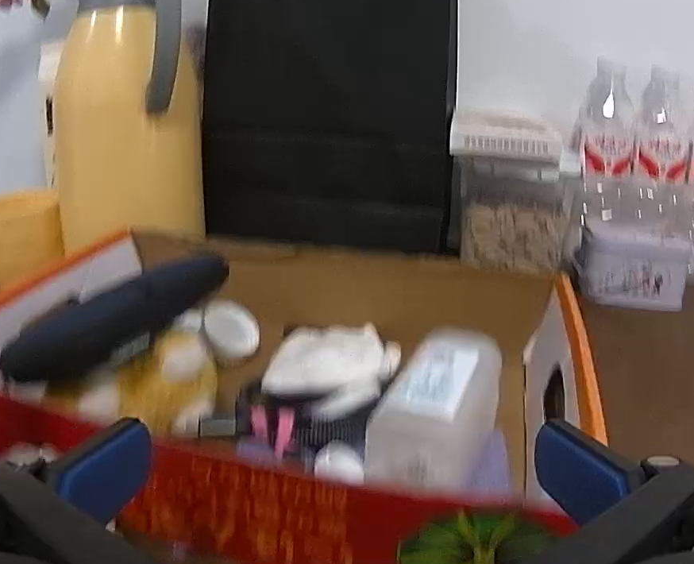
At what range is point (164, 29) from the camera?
1.355 feet

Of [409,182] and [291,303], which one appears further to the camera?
[409,182]

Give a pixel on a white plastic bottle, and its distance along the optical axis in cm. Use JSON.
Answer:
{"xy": [436, 403], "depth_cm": 23.9}

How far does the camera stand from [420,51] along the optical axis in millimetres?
509

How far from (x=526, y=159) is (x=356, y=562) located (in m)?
0.382

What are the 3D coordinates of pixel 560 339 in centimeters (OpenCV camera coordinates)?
(12.2, 3.3, 32.1)

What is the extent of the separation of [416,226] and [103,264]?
29.2 cm

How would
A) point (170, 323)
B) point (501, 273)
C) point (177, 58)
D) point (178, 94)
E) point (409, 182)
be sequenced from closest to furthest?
point (170, 323)
point (501, 273)
point (177, 58)
point (178, 94)
point (409, 182)

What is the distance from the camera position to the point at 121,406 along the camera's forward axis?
269 millimetres

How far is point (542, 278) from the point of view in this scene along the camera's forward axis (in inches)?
14.82

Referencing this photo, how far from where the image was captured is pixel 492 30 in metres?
0.594

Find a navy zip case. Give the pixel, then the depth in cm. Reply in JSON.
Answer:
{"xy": [114, 319], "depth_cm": 26.4}

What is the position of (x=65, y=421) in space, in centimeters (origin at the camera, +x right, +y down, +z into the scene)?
(-11.2, 5.6, 21.3)

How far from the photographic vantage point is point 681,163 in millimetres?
535

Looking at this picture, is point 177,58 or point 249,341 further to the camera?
point 177,58

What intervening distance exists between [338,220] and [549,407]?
1.100ft

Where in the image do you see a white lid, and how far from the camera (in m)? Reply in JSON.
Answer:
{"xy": [229, 327], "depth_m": 0.397}

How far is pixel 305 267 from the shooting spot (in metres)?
0.419

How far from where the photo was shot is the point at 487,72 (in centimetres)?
61.2

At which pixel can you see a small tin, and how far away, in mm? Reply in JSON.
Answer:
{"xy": [634, 272], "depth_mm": 504}

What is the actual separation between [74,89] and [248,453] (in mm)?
351

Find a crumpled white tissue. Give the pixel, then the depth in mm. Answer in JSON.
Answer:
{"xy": [337, 359], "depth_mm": 342}
